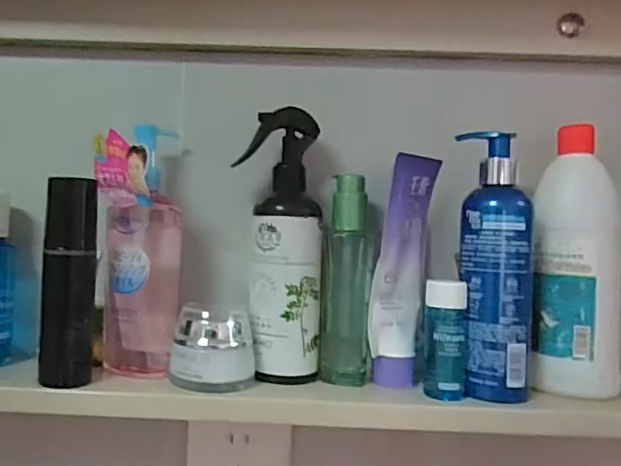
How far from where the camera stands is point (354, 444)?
0.569 metres

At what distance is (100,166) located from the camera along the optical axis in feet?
1.346

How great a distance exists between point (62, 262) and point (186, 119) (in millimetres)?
166

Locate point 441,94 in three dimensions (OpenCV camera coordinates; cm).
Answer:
(12.0, -13.0, 55.6)

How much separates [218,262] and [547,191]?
0.870ft

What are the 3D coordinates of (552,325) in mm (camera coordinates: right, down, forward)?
(175, 68, 454)

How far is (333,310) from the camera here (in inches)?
17.69

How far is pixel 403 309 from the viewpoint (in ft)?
1.496

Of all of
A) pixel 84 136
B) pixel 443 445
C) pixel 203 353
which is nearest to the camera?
pixel 203 353

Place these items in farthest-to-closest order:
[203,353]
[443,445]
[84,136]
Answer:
[443,445], [84,136], [203,353]

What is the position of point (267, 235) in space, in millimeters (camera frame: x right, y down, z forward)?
(-33, 2, 422)

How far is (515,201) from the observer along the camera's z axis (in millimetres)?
432

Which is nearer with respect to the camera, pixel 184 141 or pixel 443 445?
pixel 184 141

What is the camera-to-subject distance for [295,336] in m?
0.420

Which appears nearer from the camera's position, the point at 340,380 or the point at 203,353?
the point at 203,353

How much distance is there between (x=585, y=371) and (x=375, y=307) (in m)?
0.153

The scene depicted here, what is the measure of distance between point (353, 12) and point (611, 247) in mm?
474

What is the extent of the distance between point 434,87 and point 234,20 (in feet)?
1.023

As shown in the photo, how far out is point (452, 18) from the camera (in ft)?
2.582

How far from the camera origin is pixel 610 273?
1.480 ft

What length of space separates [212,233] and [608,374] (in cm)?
31.6

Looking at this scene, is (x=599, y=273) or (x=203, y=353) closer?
(x=203, y=353)

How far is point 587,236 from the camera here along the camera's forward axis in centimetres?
45.0
